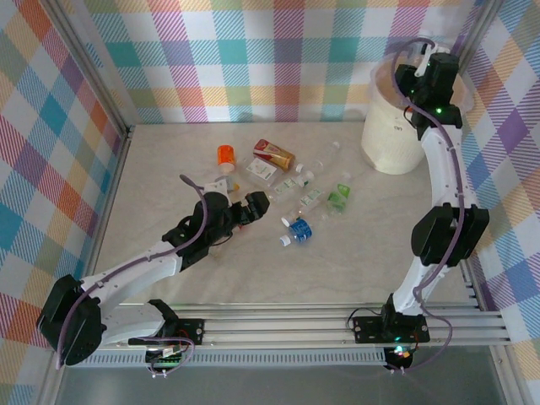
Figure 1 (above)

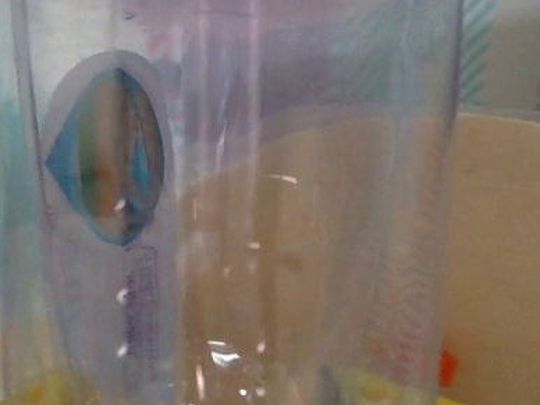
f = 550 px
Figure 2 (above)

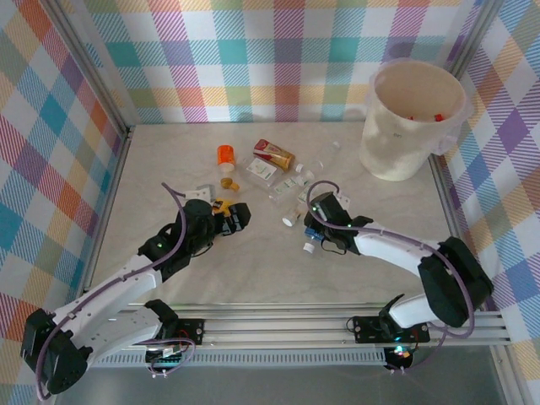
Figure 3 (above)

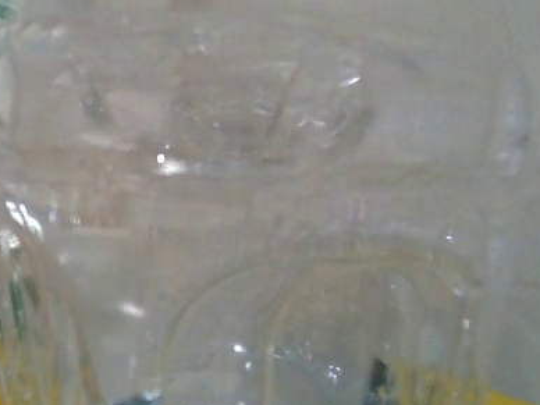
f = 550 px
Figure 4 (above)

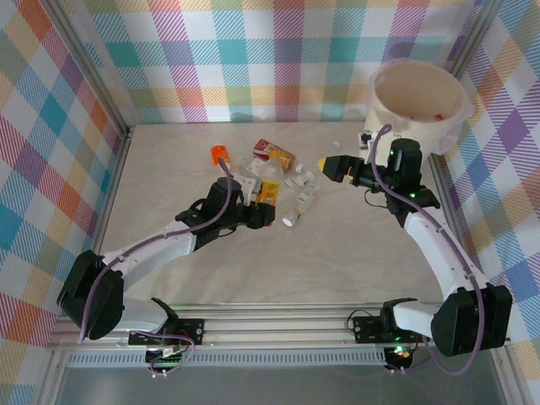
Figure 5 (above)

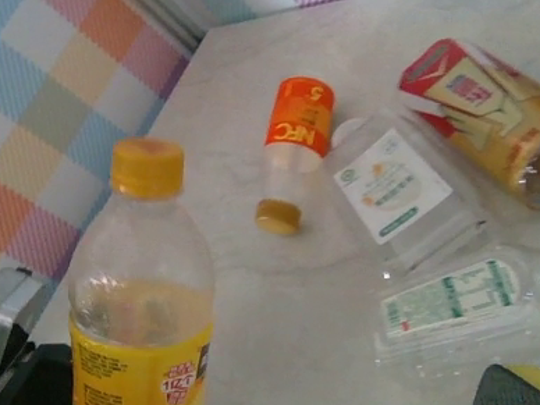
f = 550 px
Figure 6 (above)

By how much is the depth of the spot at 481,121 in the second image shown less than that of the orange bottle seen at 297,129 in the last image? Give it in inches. 8.9 inches
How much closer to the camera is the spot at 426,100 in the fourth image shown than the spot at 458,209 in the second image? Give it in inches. 6.4 inches
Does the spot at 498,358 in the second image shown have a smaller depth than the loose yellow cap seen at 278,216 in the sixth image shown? yes
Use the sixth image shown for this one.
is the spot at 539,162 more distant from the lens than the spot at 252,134 no
